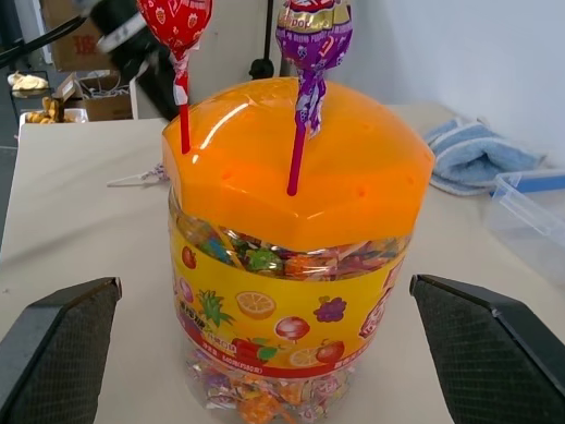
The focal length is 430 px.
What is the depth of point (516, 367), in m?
0.07
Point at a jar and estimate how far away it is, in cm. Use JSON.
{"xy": [284, 280], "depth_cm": 19.7}
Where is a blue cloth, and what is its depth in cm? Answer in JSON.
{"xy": [470, 153], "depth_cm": 59.0}
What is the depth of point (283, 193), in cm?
17.6
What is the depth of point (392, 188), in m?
0.18
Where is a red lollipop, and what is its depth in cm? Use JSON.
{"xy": [179, 22], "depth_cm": 15.5}
